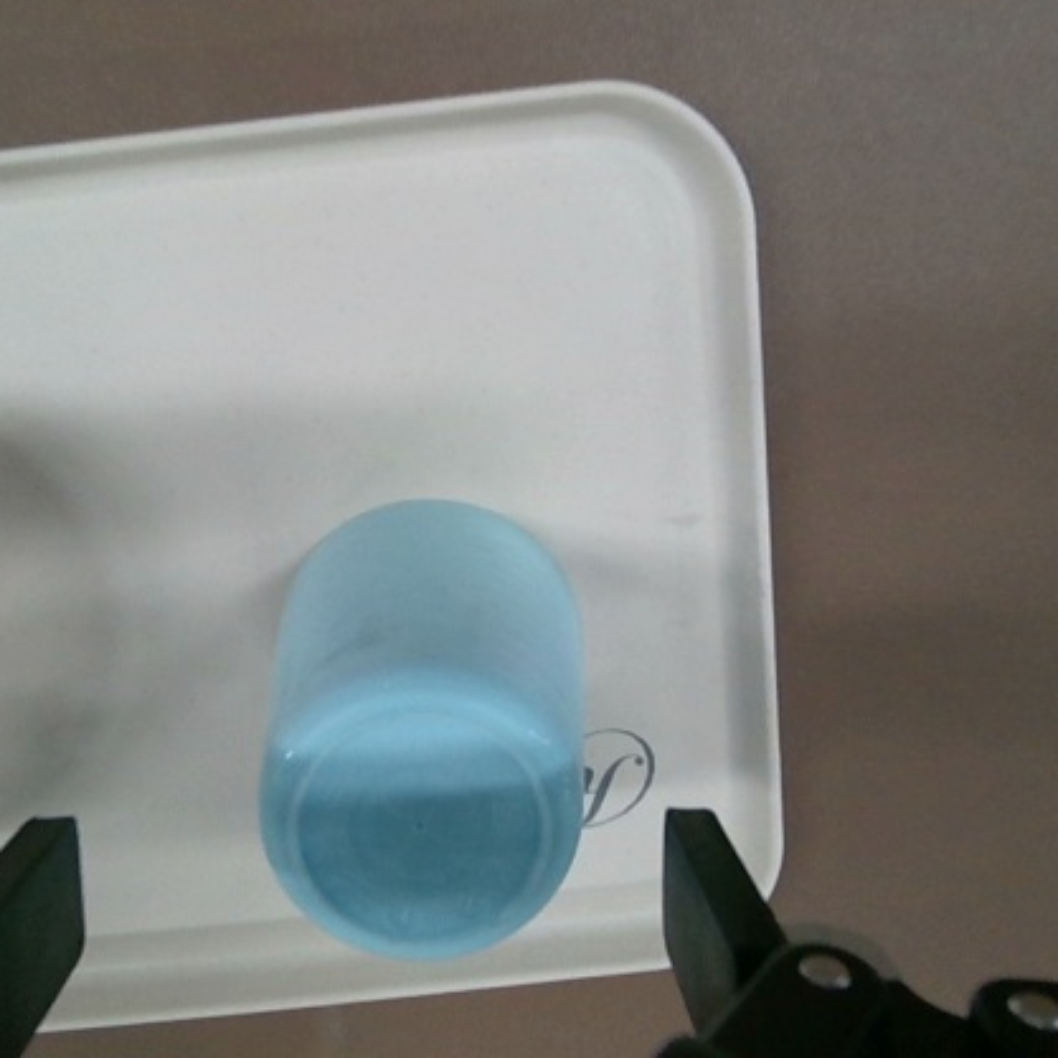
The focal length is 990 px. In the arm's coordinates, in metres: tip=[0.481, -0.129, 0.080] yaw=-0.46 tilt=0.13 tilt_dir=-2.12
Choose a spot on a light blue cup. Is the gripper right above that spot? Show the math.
Light blue cup: pixel (422, 772)
Going straight down, the gripper lands at: (377, 831)
Offset right in the image ≈ 0.008 m
Offset up in the image ≈ 0.012 m
Image right, in the arm's axes = (cos(yaw), sin(yaw)) = (cos(-0.46), sin(-0.46)) = (0.896, -0.444)
Image up, in the arm's axes = (-sin(yaw), cos(yaw)) = (0.444, 0.896)
Move = offset right × image right + offset up × image up = 0.008 × (0.896, -0.444) + 0.012 × (0.444, 0.896) = (0.012, 0.007) m
New position = tip + move = (0.481, -0.129) + (0.012, 0.007) = (0.493, -0.122) m
Length of the move = √(0.012² + 0.007²) = 0.014 m
Lined up (within 0.02 m)? 0.014 < 0.02, so yes
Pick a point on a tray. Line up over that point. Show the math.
Tray: pixel (130, 366)
Going straight down, the gripper lands at: (377, 831)
Offset right in the image ≈ -0.062 m
Offset up in the image ≈ 0.070 m
Image right, in the arm's axes = (cos(yaw), sin(yaw)) = (cos(-0.46), sin(-0.46)) = (0.896, -0.444)
Image up, in the arm's axes = (-sin(yaw), cos(yaw)) = (0.444, 0.896)
Move = offset right × image right + offset up × image up = -0.062 × (0.896, -0.444) + 0.070 × (0.444, 0.896) = (-0.024, 0.090) m
New position = tip + move = (0.481, -0.129) + (-0.024, 0.090) = (0.457, -0.039) m
Length of the move = √((-0.024)² + 0.090²) = 0.093 m
Already lined up (within 0.02 m)? 0.093 ≥ 0.02, so no
